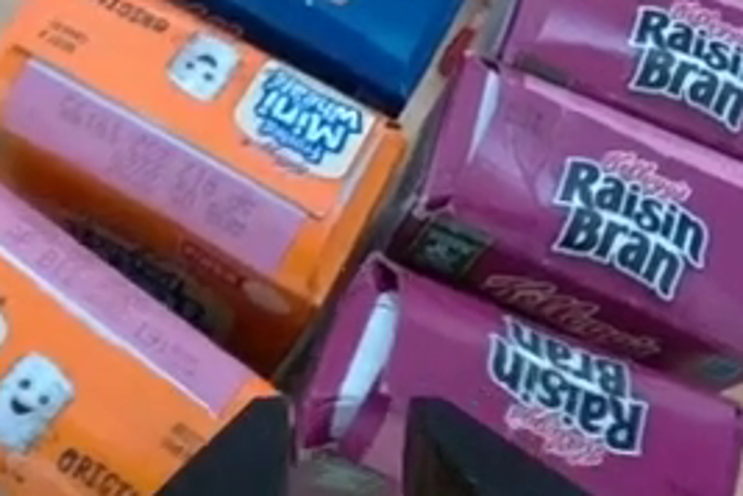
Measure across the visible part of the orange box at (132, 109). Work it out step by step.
True size ~ 7.3 cm
Opposite edges: (10, 24), (349, 262)
Apparent size = sqrt((349 - 10)**2 + (262 - 24)**2) = 414 px
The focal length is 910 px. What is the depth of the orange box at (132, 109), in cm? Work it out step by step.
Depth = focal length * true size / apparent size = 910 * 7.3 / 414 = 16.0 cm
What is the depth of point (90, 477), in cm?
13.4
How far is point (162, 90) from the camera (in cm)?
15.8
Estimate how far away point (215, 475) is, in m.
0.08
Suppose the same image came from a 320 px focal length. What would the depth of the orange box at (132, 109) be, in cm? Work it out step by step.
Depth = focal length * true size / apparent size = 320 * 7.3 / 414 = 5.6 cm
